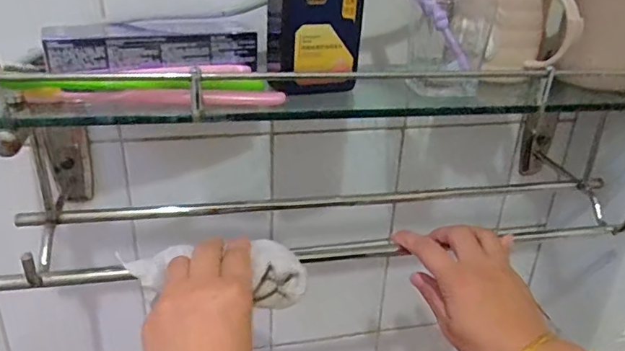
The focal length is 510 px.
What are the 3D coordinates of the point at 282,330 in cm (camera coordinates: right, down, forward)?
(-4.1, 21.2, 69.8)

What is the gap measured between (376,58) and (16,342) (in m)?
0.533

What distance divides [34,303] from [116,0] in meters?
0.360

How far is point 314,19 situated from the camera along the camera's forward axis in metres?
0.392

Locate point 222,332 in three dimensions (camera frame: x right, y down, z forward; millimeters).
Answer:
(-61, 107, 346)

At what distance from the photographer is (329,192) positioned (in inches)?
23.62

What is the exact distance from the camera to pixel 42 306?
593mm

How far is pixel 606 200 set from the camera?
589 mm

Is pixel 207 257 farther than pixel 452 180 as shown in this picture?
No

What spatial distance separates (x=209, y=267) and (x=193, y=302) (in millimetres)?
38

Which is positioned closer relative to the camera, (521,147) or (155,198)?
(155,198)

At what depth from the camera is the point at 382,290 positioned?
2.305ft

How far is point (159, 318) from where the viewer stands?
35.6 centimetres

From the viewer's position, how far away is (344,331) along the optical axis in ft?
2.390

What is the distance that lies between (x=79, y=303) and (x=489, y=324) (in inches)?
18.15

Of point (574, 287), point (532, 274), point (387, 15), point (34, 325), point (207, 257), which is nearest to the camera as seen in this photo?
point (207, 257)

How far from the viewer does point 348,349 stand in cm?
74.9

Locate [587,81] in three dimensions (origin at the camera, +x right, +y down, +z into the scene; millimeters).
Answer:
(270, -92, 499)

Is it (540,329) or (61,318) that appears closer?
(540,329)

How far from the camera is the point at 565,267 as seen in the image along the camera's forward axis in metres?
0.703

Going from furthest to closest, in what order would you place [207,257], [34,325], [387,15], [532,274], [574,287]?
[532,274] > [574,287] > [34,325] > [387,15] > [207,257]

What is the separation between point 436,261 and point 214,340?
0.198 m

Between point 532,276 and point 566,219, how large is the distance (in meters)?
0.117
